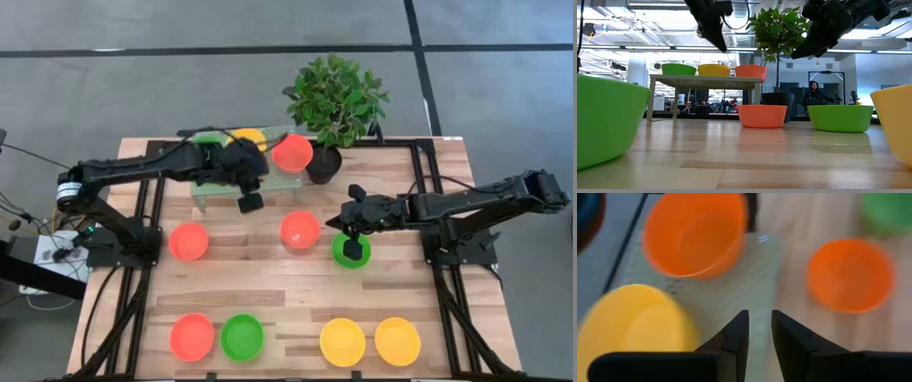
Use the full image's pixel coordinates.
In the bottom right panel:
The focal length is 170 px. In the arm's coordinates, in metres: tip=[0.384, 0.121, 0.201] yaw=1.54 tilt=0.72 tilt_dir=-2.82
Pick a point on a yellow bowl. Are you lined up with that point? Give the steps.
Yellow bowl: at (635, 321)
Where the gripper would land if it went straight down: (787, 335)
Gap right in the picture ≈ -0.193 m
Gap up in the picture ≈ 0.015 m
Picture right, in the arm's axes = (cos(yaw), sin(yaw)) = (cos(1.54), sin(1.54)) = (0.031, 1.000)
Picture up, in the arm's axes = (-sin(yaw), cos(yaw)) = (-1.000, 0.031)
Move = gap right × picture right + gap up × picture up = -0.193 × (0.031, 1.000) + 0.015 × (-1.000, 0.031) = (-0.021, -0.193) m
New position = tip + move = (0.384, 0.121) + (-0.021, -0.193) = (0.363, -0.072) m
Distance to move = √((-0.021)² + (-0.193)²) = 0.194 m
Lined up (within 0.02 m)? 0.194 ≥ 0.02, so no
